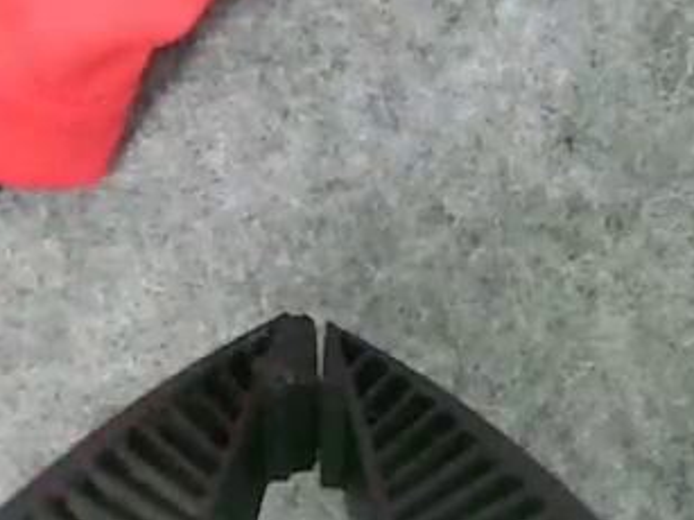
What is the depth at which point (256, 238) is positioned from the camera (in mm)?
192

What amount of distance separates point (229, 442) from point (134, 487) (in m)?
0.012

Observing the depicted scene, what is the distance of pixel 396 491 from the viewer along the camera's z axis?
101 mm

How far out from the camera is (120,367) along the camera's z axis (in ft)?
0.624

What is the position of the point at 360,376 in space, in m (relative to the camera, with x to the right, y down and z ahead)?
(0.002, 0.014, 0.124)

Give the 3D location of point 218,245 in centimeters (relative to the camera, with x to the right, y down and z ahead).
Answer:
(-2.4, -0.3, 19.2)

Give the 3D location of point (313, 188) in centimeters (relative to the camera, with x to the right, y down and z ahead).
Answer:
(-0.6, -1.3, 19.3)

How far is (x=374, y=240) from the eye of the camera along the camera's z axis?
193 millimetres

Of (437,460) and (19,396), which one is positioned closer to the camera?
(437,460)

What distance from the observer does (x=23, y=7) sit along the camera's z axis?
155mm

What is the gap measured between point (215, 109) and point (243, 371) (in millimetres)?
77

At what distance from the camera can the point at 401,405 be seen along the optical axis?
11.3cm

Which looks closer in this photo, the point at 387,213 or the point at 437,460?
the point at 437,460

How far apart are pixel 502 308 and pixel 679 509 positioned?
0.048 metres

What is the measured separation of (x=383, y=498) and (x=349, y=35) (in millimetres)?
114

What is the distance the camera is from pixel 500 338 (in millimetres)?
192

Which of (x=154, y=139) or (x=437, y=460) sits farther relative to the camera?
(x=154, y=139)

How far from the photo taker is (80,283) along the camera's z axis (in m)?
0.191

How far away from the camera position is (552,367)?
0.192m

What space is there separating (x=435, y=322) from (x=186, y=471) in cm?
9.6

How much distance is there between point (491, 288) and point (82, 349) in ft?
0.250
